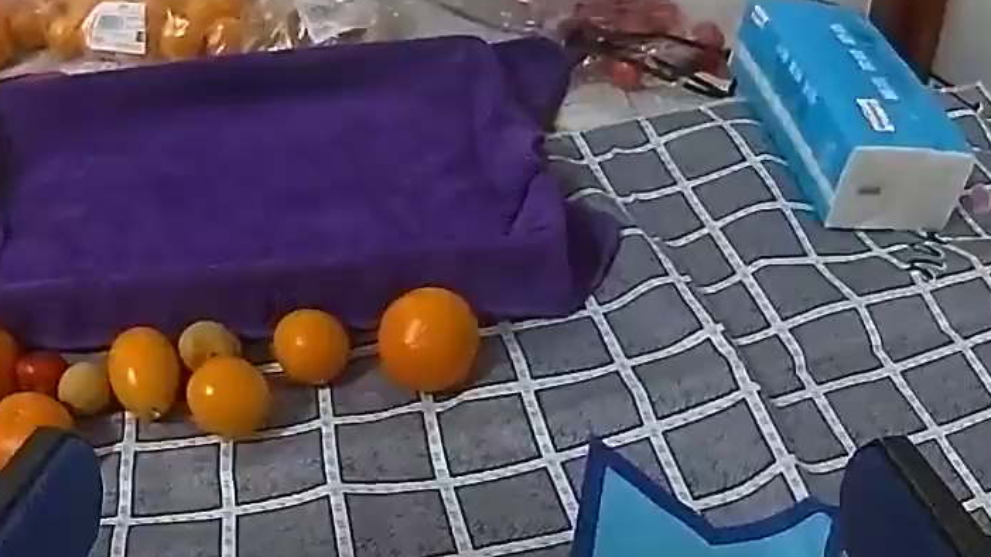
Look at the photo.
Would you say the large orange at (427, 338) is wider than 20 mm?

yes

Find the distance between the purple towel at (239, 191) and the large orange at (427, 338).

174 mm

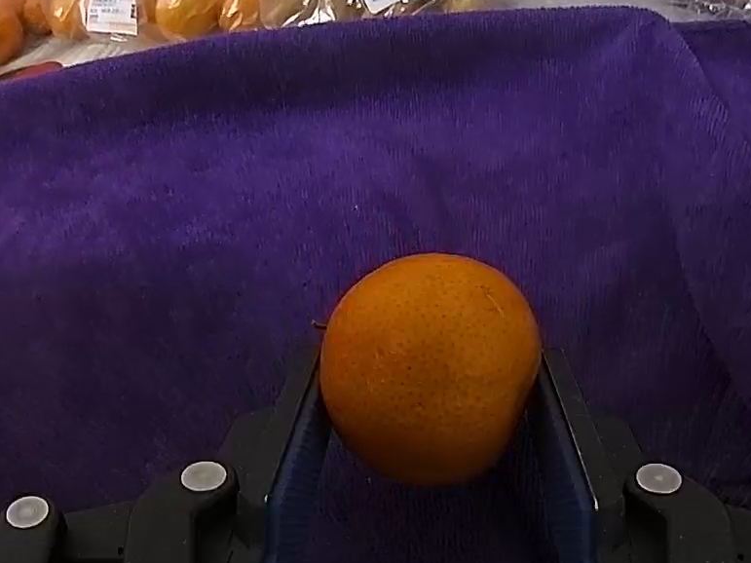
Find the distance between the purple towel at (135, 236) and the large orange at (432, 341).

132 mm

